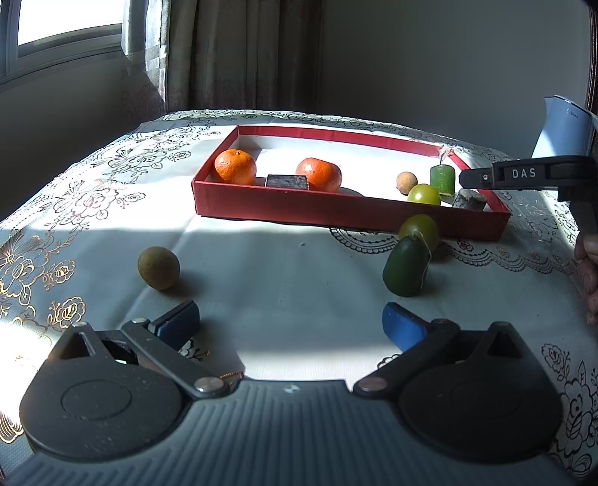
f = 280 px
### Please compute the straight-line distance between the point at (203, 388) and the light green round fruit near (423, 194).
Approximately 24.9 cm.

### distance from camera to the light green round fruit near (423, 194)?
Approximately 24.4 cm.

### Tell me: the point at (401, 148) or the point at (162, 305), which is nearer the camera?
The point at (162, 305).

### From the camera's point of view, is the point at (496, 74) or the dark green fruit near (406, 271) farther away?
The point at (496, 74).

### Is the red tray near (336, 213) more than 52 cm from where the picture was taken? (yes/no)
No.

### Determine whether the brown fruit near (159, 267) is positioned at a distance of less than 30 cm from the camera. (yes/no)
Yes.

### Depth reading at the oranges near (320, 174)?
Approximately 24.6 cm.

